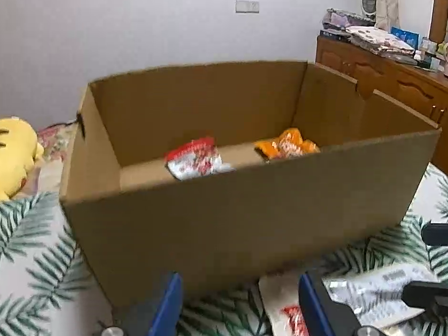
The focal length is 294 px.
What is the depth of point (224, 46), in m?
1.815
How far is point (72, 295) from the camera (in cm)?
21.5
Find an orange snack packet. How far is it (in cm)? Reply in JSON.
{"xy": [287, 143], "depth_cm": 39.5}
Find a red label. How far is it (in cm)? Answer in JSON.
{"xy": [292, 324], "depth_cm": 19.9}
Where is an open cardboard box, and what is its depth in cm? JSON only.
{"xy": [244, 214], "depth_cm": 17.7}
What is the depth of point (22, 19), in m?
1.139
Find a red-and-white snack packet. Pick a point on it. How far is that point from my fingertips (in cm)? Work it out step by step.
Where the fingertips would meet: at (240, 278), depth: about 13.1 cm
Red-and-white snack packet: at (197, 162), depth: about 36.1 cm
Forward = object depth - fingertip depth = 36.1 - 13.1 = 23.0 cm
Right of the fingertips: about -5.5 cm
Down from the fingertips: about -8.4 cm
Distance = sqrt(forward^2 + right^2 + down^2) = sqrt(23.0^2 + (-5.5)^2 + (-8.4)^2) = 25.1 cm
